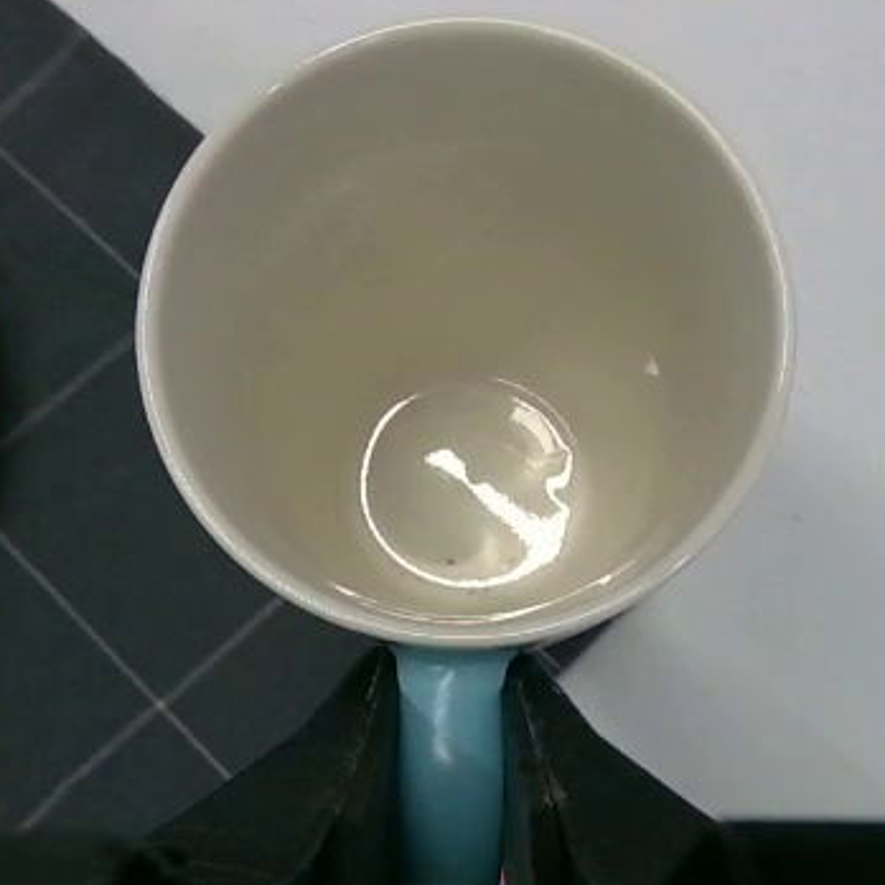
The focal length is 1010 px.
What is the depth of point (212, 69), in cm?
35.4
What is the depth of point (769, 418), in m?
0.117
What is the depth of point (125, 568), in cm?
30.2
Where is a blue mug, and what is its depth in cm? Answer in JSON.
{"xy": [466, 311], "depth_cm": 16.9}
